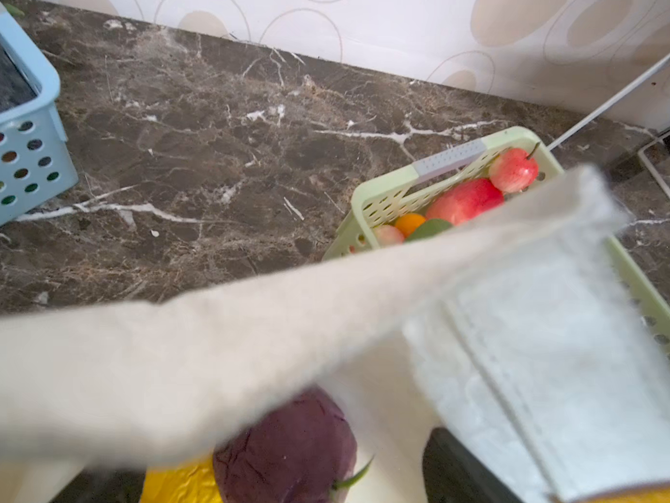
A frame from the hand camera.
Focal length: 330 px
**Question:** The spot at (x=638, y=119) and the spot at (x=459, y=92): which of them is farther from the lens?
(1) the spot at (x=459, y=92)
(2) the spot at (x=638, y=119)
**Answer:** 2

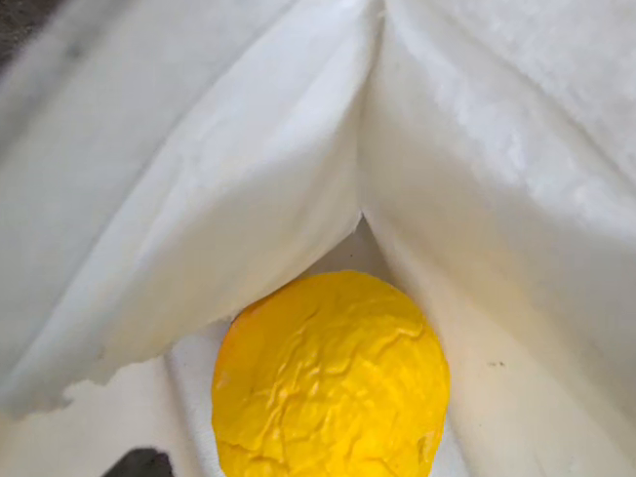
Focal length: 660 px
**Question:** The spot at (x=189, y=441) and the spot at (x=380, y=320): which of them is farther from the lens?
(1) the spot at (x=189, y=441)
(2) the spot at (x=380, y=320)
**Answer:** 1

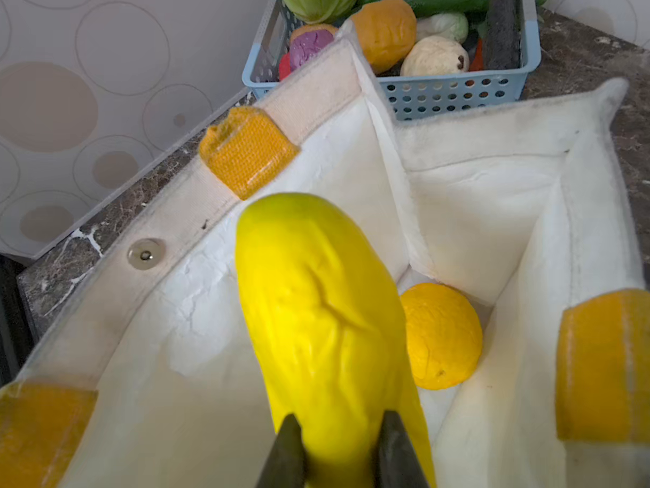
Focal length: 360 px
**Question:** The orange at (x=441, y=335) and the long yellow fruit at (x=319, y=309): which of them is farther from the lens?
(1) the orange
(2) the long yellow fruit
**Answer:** 1

